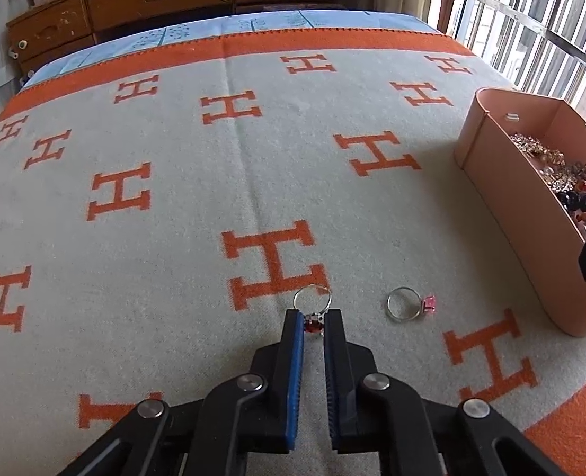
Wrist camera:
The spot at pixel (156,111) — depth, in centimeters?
The spot at pixel (156,111) has a depth from the camera of 24.3 cm.

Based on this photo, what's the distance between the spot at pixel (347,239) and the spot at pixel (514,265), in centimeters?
Straight-line distance, the spot at pixel (347,239) to the spot at pixel (514,265): 10.1 cm.

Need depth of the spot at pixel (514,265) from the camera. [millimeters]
The range from the camera to the spot at pixel (514,265) is 157 mm.

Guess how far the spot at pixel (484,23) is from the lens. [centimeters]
In this image, the depth of the spot at pixel (484,23) is roughly 62.3 cm.

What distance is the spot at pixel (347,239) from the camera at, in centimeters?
In camera coordinates, the spot at pixel (347,239) has a depth of 16.7 cm.

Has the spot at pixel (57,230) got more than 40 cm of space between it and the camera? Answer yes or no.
no

